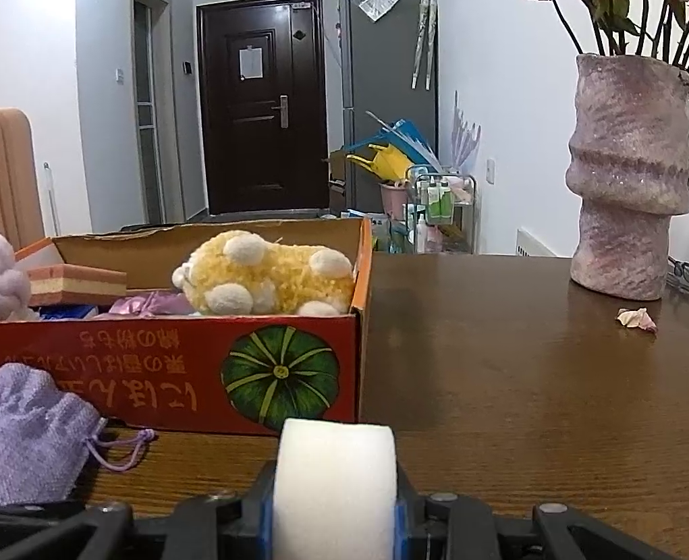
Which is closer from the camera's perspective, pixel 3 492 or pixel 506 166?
pixel 3 492

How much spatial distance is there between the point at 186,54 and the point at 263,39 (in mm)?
722

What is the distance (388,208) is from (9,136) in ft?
7.751

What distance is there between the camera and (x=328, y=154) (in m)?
4.674

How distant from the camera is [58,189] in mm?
2535

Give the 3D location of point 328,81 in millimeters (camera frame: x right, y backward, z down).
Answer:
(-135, -4450, -1868)

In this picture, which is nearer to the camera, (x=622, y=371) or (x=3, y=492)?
(x=3, y=492)

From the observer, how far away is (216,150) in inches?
183.82

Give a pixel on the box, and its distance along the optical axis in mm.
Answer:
[129,368], 243 mm

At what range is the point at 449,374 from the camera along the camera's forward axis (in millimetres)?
317

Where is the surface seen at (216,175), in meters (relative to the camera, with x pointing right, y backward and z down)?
(-1.232, -4.760, -1.043)

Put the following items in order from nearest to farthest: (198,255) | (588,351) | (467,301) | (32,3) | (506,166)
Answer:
1. (198,255)
2. (588,351)
3. (467,301)
4. (506,166)
5. (32,3)

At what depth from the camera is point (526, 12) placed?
48.76 inches

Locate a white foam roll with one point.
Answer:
(331, 503)

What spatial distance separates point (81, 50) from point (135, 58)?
81.9 cm

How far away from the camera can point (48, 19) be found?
2.207 m

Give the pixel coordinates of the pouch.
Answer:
(7,442)

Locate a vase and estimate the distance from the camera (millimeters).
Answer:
[628,179], 406 millimeters

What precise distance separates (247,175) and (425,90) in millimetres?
2393

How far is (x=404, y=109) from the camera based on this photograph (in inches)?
112.69

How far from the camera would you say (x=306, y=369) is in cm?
23.7
